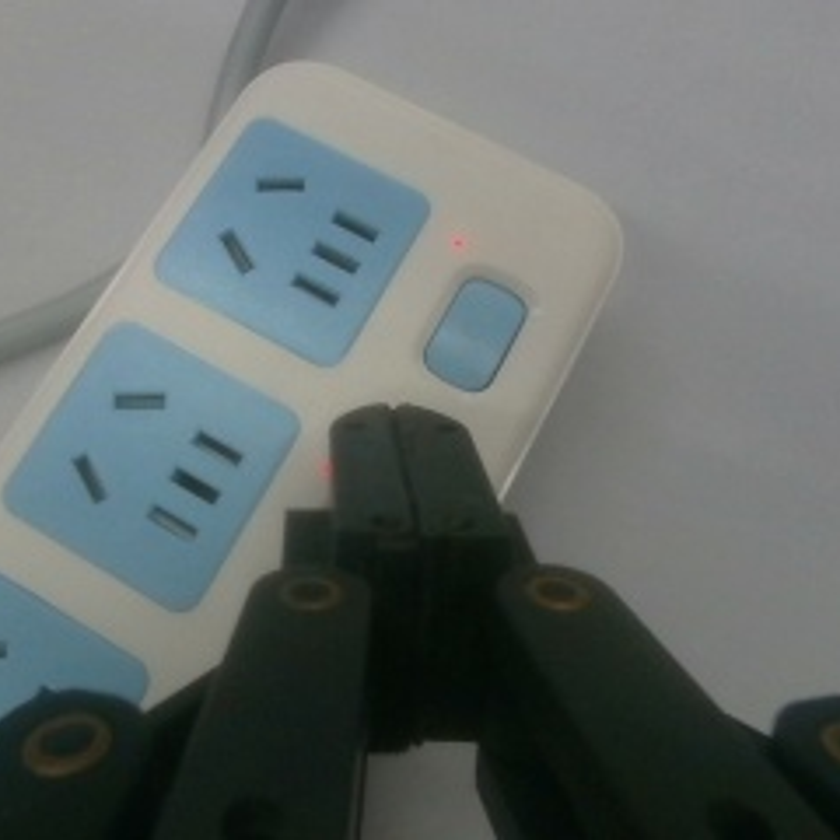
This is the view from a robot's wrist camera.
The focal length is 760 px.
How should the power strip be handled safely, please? Hold it by its plastic casing and keep metal and moisture away from the socket slots.
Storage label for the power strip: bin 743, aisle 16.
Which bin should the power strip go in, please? The power strip should go in bin 743.
Any idea how wide the blue rocker switch at x=474, y=327 is? (Unit: inches) 0.4 in.
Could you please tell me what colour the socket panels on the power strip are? The socket panels are light blue.
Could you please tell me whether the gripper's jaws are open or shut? They are shut.
